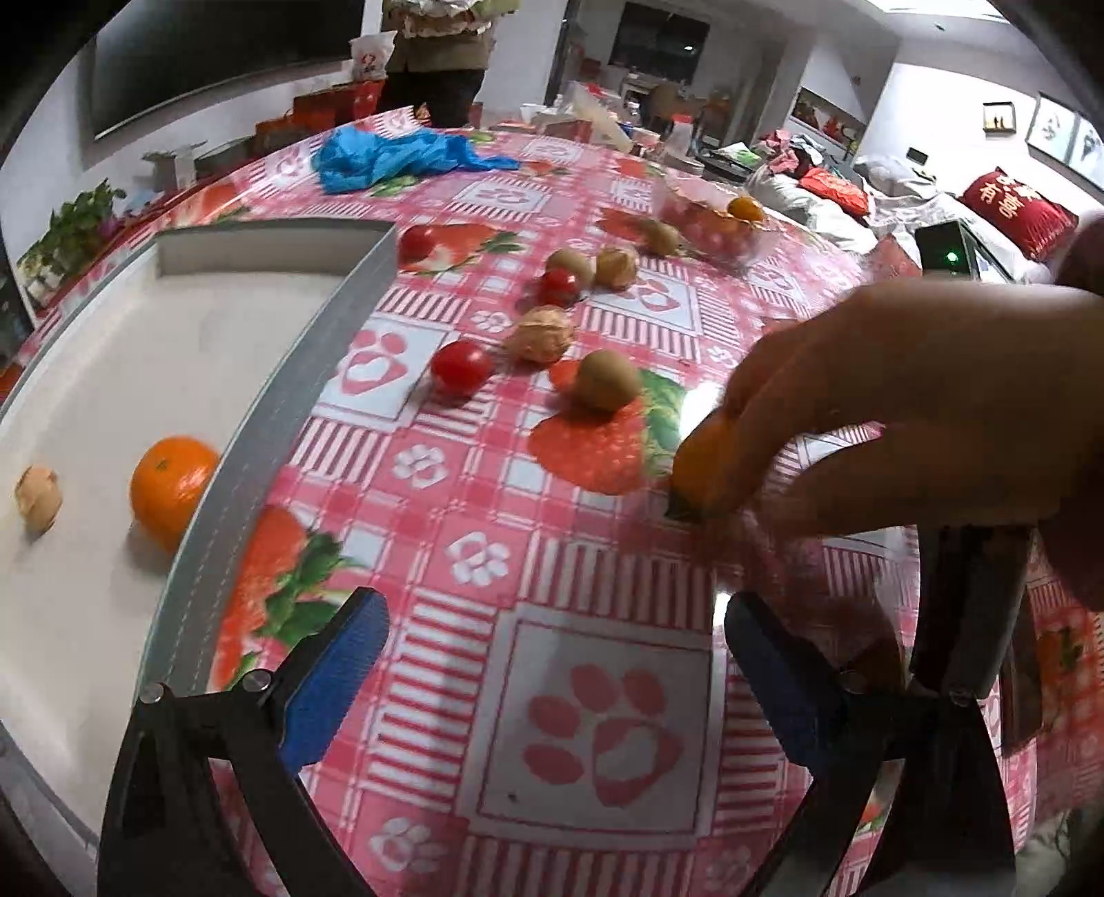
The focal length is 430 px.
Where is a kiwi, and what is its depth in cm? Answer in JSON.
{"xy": [608, 380], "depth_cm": 16.8}
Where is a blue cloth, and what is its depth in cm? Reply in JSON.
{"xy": [394, 159], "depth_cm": 30.1}
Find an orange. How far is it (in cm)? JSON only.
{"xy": [711, 463], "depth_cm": 14.7}
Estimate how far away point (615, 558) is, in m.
0.143
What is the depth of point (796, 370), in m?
0.103
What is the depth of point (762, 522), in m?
0.163
